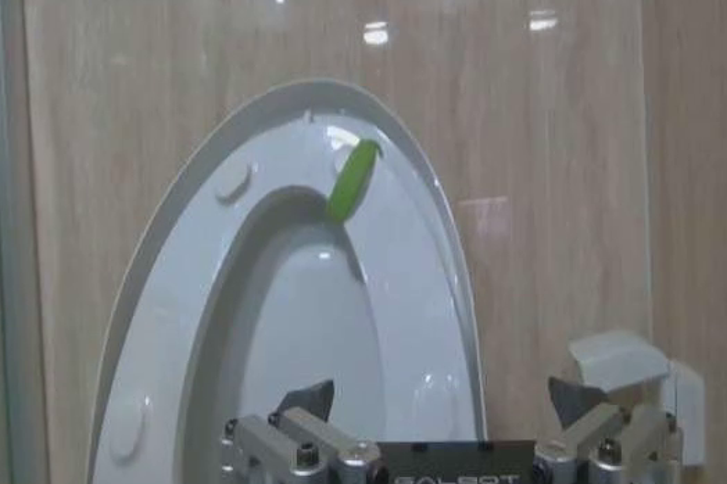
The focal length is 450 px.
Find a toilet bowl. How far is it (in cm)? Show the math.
Location: (253, 298)
Opposite edges: (109, 332), (475, 328)
Apparent span = √((475 − 109)² + (332 − 328)²) = 366 px
True span ≈ 36.6 cm
Distance from the camera = focal length × true span ÷ apparent span = 450 × 36.6 ÷ 366 = 45.0 cm
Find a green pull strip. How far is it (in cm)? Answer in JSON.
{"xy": [358, 167], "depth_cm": 45.0}
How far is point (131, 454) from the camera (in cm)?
41.6
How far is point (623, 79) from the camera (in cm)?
71.0
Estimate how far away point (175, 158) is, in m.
0.77
